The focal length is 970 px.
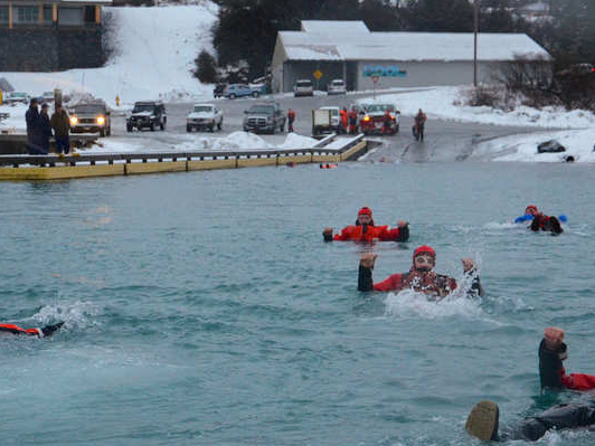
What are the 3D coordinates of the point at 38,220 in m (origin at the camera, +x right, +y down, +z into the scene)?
(-5.46, -0.05, 20.52)

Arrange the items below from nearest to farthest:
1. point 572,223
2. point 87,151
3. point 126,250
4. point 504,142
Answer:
point 126,250 → point 572,223 → point 87,151 → point 504,142

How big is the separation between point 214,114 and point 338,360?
43568 millimetres

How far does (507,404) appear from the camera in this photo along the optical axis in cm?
878

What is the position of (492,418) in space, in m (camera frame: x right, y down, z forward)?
(1.47, 1.48, 7.41)

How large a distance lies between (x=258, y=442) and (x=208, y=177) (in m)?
24.9

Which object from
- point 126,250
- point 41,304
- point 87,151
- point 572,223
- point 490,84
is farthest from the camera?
point 490,84

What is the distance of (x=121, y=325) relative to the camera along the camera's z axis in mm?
11532

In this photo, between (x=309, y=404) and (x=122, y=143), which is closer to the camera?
(x=309, y=404)

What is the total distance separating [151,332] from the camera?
11.3m

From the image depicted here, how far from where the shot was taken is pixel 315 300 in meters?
13.1

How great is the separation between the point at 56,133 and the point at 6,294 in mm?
16913

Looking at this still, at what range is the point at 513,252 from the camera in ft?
55.9

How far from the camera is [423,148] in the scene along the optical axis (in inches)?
1801

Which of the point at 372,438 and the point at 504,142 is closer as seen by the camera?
the point at 372,438

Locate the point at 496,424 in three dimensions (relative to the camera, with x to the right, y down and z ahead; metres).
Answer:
(1.50, 1.52, 7.43)

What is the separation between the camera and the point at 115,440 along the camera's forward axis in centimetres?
778

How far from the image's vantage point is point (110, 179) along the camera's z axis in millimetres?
30575

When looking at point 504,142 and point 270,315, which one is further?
point 504,142

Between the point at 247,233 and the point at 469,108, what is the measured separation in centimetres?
4756

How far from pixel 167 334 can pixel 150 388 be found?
6.81 feet

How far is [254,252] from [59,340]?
21.4 ft

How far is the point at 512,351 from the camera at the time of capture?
10.5 meters
